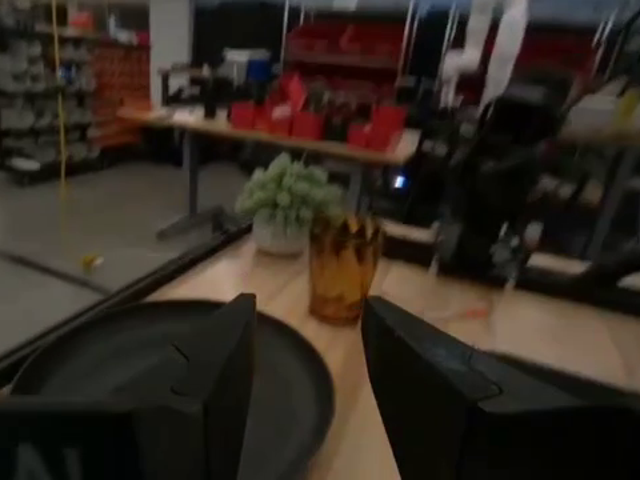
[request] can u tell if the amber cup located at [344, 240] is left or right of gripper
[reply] Pretty sure it's right.
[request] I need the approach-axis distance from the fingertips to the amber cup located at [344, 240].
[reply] 0.341 metres along the approach axis.
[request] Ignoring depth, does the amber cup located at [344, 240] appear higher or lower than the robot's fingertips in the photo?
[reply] The amber cup located at [344, 240] is higher in the photo.
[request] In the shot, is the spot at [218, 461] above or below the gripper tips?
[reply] The spot at [218, 461] appears below the gripper tips in the shot.
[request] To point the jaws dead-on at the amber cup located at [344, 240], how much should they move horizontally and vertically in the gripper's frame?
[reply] Move 0.060 metres right and 0.099 metres down.
